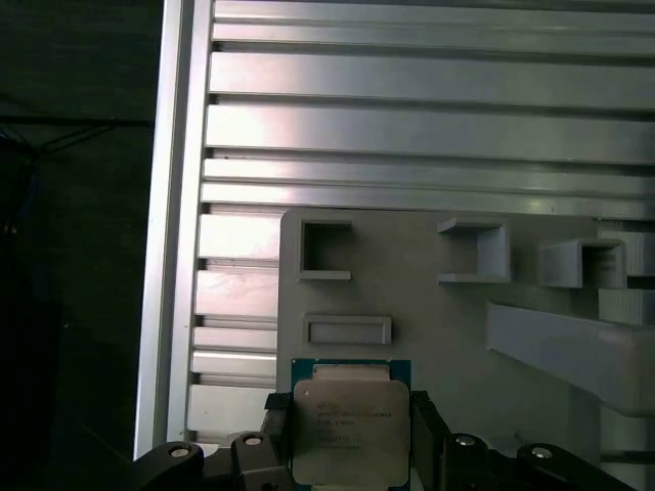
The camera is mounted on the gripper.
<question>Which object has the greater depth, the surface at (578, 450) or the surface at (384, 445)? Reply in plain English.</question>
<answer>For the surface at (578, 450) versus the surface at (384, 445), the deeper object is the surface at (578, 450).</answer>
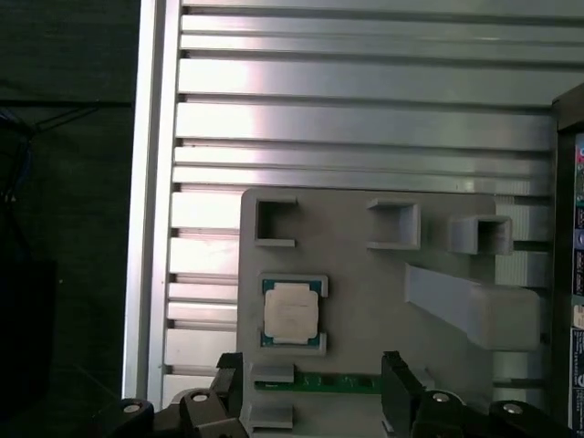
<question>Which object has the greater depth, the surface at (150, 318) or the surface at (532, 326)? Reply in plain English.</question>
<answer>For the surface at (150, 318) versus the surface at (532, 326), the deeper object is the surface at (150, 318).</answer>
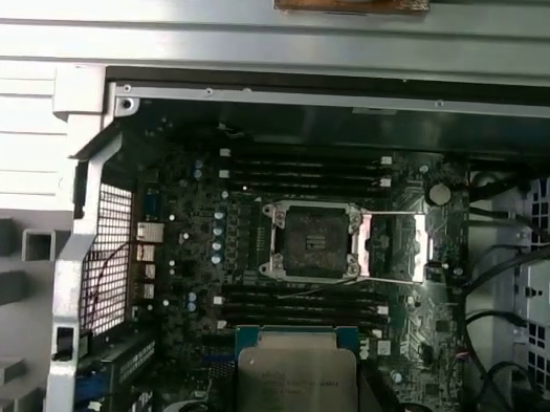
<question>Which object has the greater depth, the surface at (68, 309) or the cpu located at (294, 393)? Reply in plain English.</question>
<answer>For the surface at (68, 309) versus the cpu located at (294, 393), the deeper object is the surface at (68, 309).</answer>
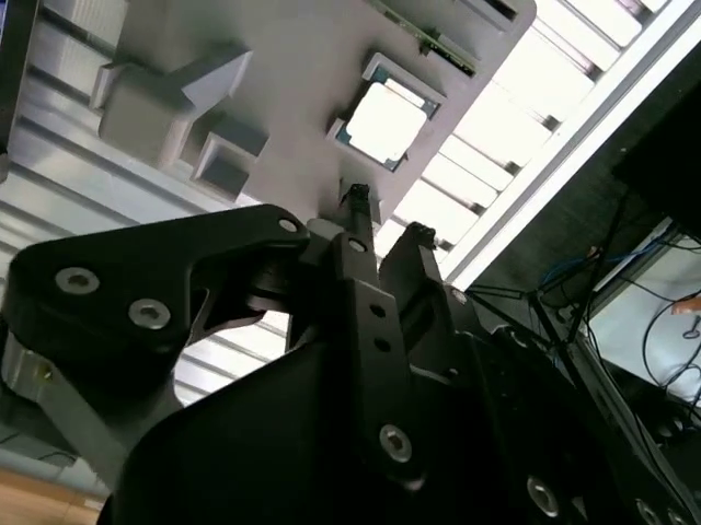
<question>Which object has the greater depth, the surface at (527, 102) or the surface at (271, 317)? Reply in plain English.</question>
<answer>For the surface at (527, 102) versus the surface at (271, 317), the deeper object is the surface at (271, 317).</answer>
